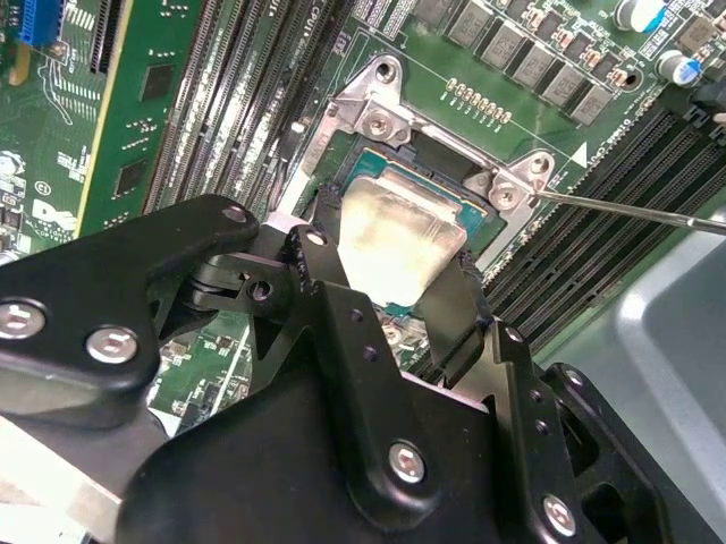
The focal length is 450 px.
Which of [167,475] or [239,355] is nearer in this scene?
[167,475]

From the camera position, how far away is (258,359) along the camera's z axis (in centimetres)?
10.4

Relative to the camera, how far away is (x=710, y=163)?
0.447 ft

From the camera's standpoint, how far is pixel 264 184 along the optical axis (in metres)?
0.14

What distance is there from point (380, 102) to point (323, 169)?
0.090 ft

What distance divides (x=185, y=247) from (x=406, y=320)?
10.3cm

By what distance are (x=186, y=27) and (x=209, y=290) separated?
2.65 inches

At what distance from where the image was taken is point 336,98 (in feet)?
0.42

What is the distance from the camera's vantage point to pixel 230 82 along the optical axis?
12.7cm

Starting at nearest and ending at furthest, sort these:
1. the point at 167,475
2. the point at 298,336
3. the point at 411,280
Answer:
1. the point at 167,475
2. the point at 298,336
3. the point at 411,280

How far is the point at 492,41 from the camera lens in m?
0.12

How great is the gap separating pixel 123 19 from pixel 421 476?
101mm

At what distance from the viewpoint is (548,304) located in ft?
0.57

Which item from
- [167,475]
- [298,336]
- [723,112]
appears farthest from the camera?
[723,112]

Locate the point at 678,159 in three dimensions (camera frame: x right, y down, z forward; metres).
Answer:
(0.097, -0.034, 0.136)

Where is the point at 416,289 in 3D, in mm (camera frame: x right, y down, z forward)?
(20, 7, 158)

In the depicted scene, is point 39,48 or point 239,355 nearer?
point 39,48

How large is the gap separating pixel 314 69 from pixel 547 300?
11.7 centimetres

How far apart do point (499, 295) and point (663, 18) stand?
0.10m

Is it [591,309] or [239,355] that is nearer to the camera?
[591,309]

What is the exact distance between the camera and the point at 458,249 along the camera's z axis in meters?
0.15

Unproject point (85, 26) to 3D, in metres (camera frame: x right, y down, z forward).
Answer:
(-0.075, -0.066, 0.121)

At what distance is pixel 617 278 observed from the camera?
165 millimetres
